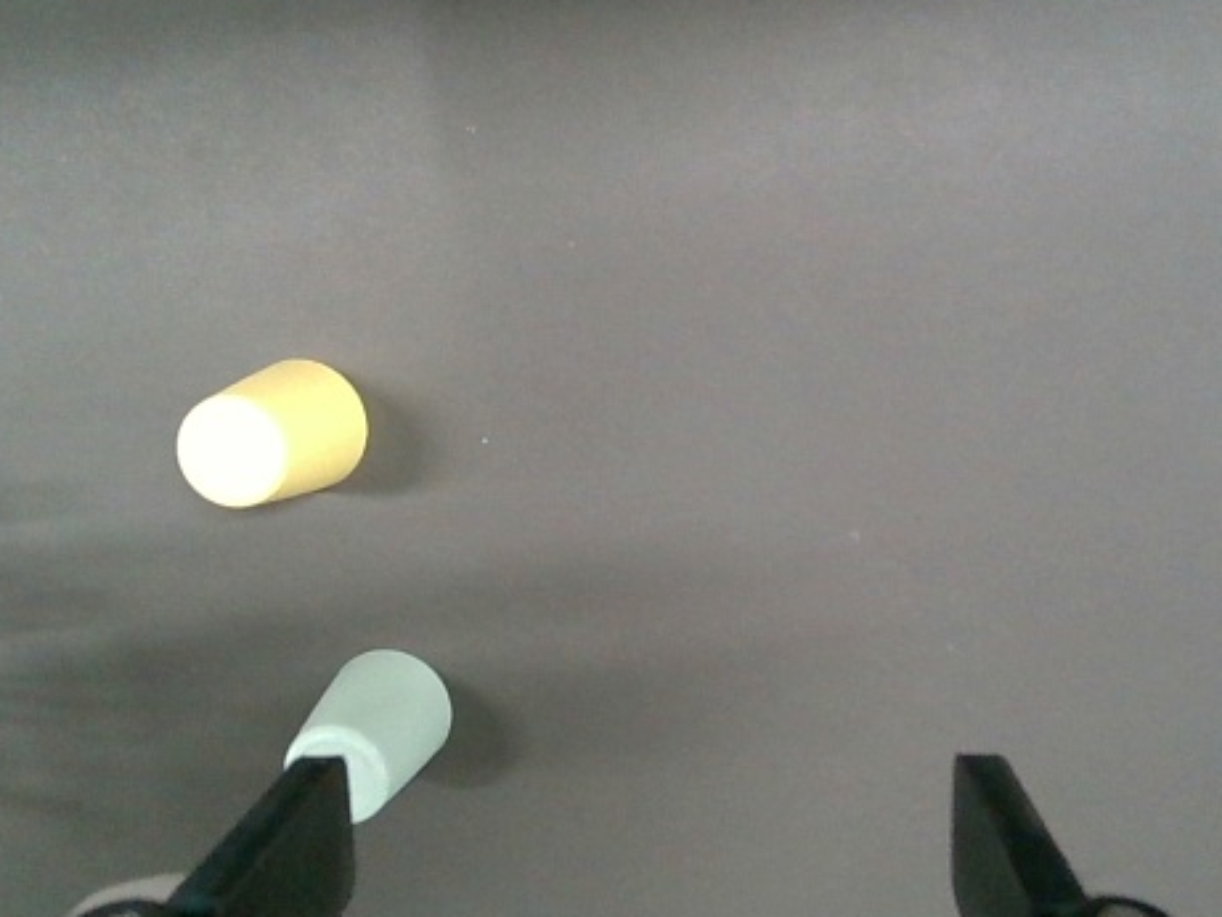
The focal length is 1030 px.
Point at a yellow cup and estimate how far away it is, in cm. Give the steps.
Location: (277, 438)
Endpoints: (182, 465), (361, 405)
Span in the image = √((361 − 182)² + (465 − 405)²) = 189 px
Physical span ≈ 10.0 cm
Distance = focal length × physical span / span in the image = 1030 × 10.0 / 189 = 54.5 cm
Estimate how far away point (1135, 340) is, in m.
0.561
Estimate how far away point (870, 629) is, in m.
0.596
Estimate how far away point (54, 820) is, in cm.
63.9
